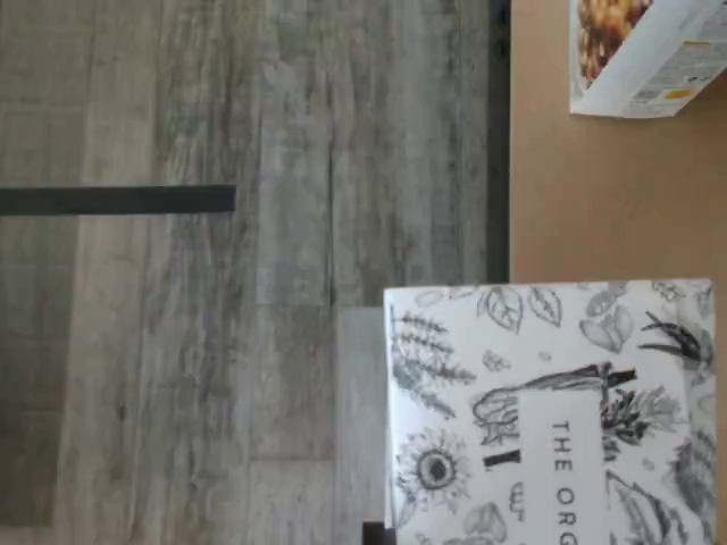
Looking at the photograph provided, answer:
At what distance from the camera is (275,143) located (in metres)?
0.458

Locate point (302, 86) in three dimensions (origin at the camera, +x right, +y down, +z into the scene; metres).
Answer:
(-0.048, -0.134, 0.465)

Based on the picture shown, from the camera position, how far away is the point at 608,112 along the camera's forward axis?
1.221ft

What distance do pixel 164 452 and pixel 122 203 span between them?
0.164 metres

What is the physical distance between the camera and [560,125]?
1.254 feet

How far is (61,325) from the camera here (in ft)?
1.452

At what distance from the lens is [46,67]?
1.540 ft

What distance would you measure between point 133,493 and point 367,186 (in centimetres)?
24.3

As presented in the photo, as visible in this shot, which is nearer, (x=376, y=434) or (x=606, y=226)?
(x=606, y=226)

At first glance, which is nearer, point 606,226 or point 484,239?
point 606,226

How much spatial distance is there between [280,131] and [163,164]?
0.081 meters

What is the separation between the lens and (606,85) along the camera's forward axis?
1.120ft

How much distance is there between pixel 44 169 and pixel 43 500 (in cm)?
21.2

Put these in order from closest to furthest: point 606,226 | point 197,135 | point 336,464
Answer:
point 606,226 → point 336,464 → point 197,135

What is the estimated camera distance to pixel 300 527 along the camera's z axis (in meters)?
0.422

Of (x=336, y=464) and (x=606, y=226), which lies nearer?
(x=606, y=226)

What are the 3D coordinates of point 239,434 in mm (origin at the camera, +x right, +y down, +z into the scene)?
(-84, 94, 430)

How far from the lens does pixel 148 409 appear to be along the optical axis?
434mm

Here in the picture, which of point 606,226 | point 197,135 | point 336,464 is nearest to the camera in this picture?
point 606,226

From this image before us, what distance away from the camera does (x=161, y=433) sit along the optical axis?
0.431 metres

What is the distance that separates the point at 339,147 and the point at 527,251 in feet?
0.510

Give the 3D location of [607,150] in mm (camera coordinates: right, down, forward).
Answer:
(129, -74, 379)

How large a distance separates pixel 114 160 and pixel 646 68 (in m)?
0.330
